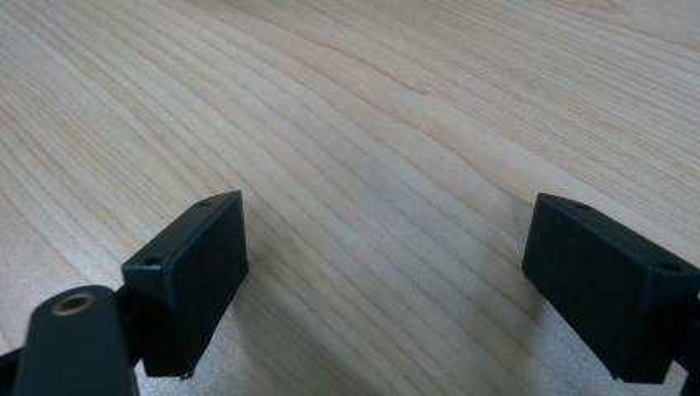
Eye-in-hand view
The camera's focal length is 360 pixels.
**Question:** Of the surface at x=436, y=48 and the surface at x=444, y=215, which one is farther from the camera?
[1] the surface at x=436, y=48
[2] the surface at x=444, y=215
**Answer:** 1

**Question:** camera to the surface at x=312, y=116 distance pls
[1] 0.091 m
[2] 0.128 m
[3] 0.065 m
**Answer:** 2

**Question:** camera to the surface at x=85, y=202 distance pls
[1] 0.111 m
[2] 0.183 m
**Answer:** 1

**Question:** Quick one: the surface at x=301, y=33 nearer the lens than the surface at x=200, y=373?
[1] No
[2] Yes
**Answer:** 1

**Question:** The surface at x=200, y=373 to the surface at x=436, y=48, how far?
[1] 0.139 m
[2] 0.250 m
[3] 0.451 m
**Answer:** 1

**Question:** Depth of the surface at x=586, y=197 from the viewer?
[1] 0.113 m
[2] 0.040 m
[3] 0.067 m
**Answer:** 1

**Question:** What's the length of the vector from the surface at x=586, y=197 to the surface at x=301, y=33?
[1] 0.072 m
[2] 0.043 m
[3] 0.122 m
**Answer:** 3

